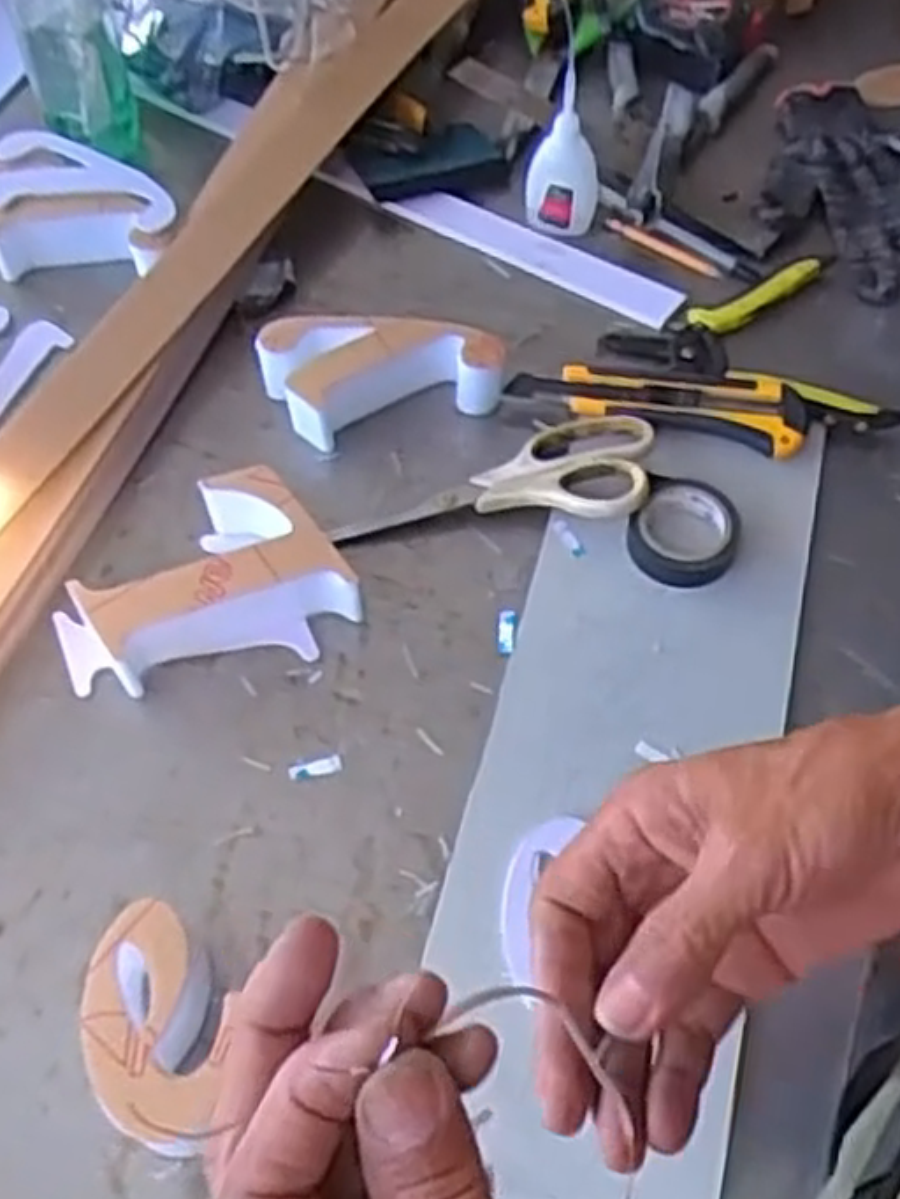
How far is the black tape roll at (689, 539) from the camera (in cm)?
65.4
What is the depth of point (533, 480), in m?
0.68
